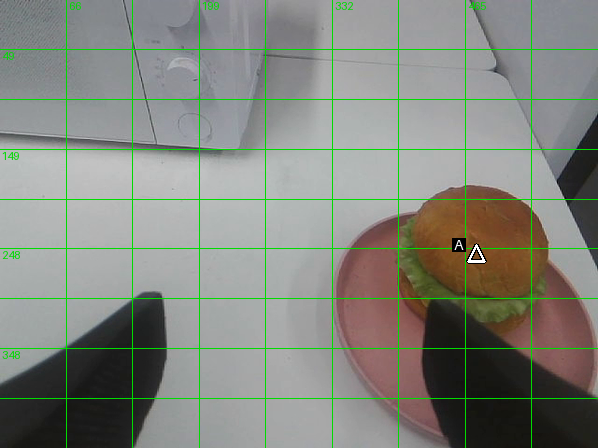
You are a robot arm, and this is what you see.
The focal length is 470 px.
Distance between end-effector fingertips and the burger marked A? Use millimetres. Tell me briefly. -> The distance from the fingertips to the burger marked A is 245mm.
